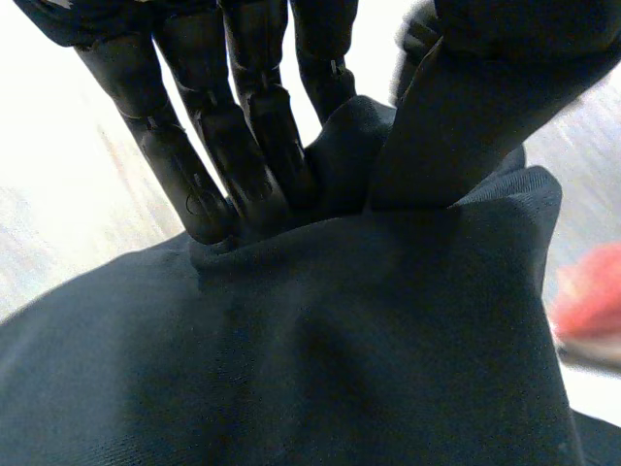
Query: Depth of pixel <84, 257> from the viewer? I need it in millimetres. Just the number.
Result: 614
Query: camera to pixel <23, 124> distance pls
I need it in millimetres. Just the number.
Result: 640
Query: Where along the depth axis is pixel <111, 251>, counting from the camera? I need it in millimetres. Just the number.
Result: 630
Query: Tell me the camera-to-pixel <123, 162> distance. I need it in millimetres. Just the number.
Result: 680
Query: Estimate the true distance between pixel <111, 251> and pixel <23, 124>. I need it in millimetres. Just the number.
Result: 265
